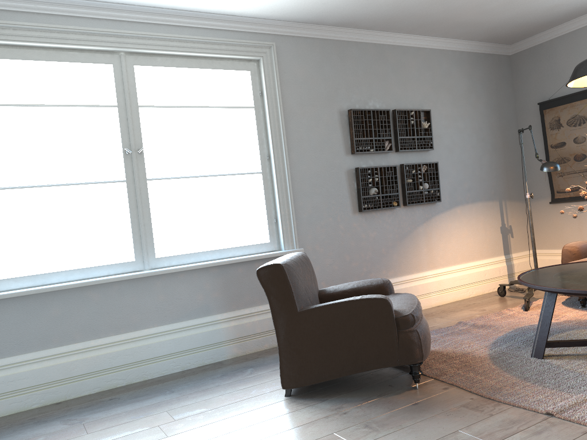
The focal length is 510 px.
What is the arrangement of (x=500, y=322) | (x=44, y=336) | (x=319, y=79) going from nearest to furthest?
1. (x=44, y=336)
2. (x=500, y=322)
3. (x=319, y=79)

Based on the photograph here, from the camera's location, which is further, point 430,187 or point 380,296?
point 430,187

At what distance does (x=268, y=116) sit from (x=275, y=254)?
1.18 meters

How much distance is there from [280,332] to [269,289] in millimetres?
257

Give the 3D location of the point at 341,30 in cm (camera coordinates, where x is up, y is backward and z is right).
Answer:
(173, -470, 45)

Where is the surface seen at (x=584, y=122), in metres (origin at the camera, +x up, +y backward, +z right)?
(0.97, -5.25, 3.01)

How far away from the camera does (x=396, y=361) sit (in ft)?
9.28

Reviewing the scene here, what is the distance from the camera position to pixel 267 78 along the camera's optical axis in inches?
171

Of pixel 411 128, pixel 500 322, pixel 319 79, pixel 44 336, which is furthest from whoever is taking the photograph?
pixel 411 128

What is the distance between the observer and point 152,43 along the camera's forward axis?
3867 mm

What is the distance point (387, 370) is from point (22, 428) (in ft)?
7.27

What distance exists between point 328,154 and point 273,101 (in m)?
0.71

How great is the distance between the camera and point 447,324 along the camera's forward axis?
429 centimetres

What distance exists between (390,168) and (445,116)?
3.34ft

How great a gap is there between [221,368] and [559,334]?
2.41m

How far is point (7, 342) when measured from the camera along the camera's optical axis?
3.30 meters

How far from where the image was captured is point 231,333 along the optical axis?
401cm

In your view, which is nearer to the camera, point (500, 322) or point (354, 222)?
point (500, 322)

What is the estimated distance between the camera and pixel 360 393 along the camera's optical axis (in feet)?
9.51

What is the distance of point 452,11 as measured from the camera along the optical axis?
15.1 ft

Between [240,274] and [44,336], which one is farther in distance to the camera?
[240,274]

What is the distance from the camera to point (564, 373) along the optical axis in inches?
111

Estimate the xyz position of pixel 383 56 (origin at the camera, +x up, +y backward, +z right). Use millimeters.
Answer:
(1581, -5011, 884)
